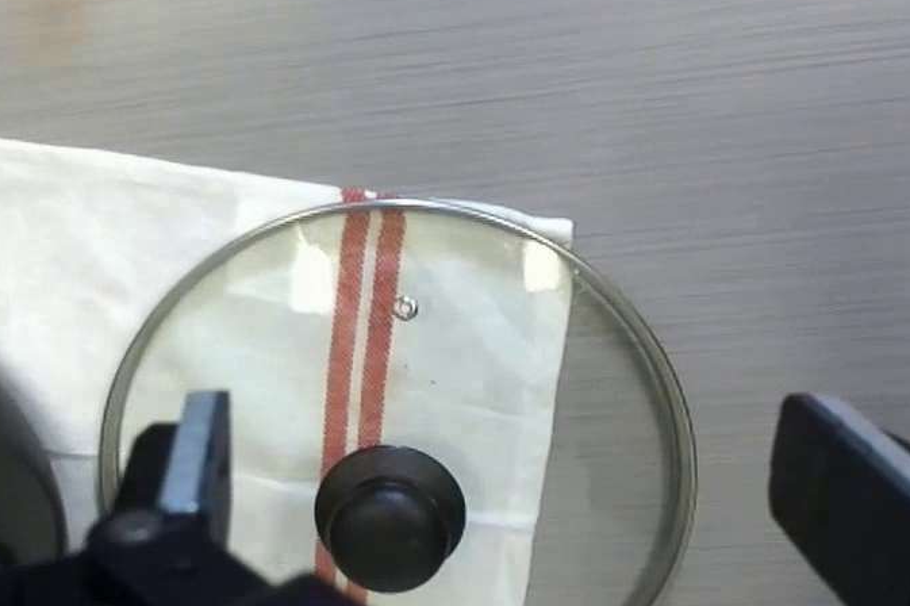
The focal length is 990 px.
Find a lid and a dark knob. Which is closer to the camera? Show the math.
Lid: at (463, 438), depth ≈ 41.6 cm
Dark knob: at (391, 502), depth ≈ 36.9 cm
Compare the depths: 36.9 < 41.6
Answer: dark knob
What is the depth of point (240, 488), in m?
0.43
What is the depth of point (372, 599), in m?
0.44
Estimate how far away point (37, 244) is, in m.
0.41
